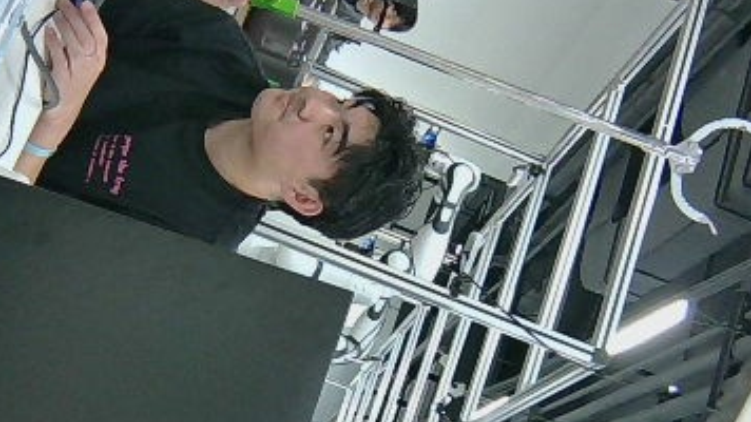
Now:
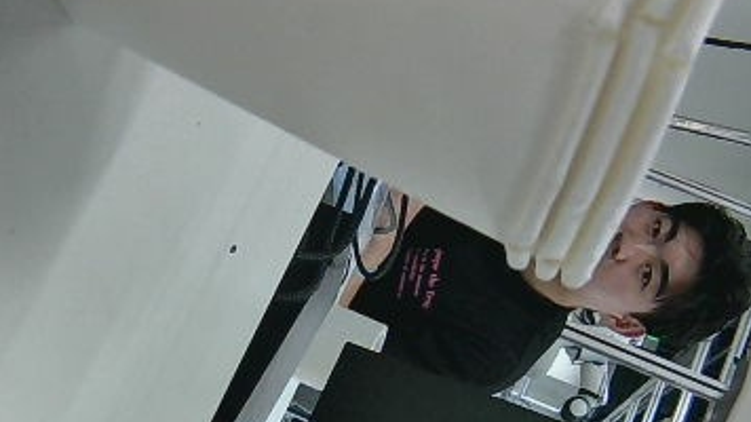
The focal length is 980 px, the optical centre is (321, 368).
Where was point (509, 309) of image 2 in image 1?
[202, 199]
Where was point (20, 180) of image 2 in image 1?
out of view
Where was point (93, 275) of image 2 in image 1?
out of view
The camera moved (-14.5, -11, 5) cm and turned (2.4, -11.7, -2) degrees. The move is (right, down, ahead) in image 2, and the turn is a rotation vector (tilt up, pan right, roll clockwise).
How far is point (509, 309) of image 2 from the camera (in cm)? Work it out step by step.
Same point in image 1: (202, 199)
Lens distortion: small
Without the rotation = (202, 199) rotated by (-2.4, 11.7, 2) degrees = (408, 241)
Disparity in x = 408 - 509 = -101 px
Pixels from centre = 408 - 321 = 87 px
Depth = (focal length × move right - pixels from centre × move ahead) / disparity = (980 × (-14.5) - 87 × 5) / (-101) = (-14210 - 435) / (-101) = -14645 / (-101) = 145.0 cm
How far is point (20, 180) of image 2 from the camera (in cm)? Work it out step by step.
Same point in image 1: out of view, so can't triangulate
Depth ≈ 21.0 cm
